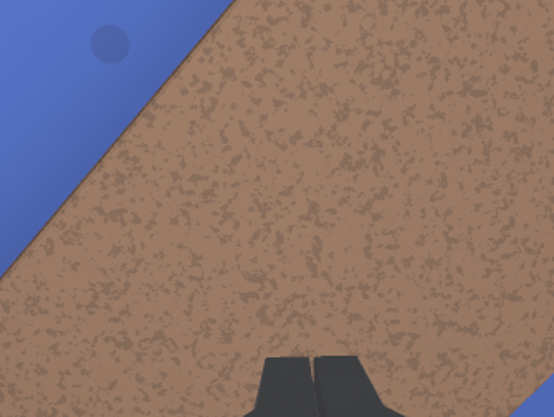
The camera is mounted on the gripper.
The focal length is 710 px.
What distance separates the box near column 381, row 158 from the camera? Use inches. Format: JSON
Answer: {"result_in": 6.2}
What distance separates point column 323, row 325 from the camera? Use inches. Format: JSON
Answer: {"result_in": 6.6}
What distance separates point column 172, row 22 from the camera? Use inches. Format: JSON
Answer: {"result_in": 6.5}
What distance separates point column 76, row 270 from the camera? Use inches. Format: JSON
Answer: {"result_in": 6.3}
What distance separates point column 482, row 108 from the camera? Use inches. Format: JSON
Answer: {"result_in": 6.1}
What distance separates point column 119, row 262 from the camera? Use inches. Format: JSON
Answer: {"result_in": 6.3}
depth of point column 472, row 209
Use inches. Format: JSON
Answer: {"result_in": 6.4}
